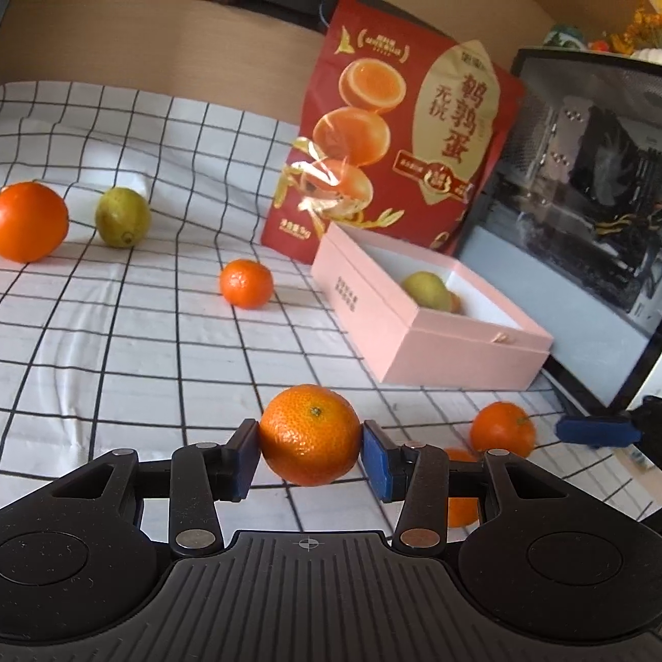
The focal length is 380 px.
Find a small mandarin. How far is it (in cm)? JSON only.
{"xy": [245, 283], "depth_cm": 30.3}
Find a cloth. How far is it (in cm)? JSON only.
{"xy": [52, 357], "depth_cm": 19.2}
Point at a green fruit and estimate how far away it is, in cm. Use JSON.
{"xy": [425, 289], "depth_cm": 36.7}
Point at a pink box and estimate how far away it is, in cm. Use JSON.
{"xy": [428, 352], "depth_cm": 28.0}
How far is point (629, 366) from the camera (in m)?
0.270
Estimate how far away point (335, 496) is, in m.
0.182
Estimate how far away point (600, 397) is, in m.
0.298
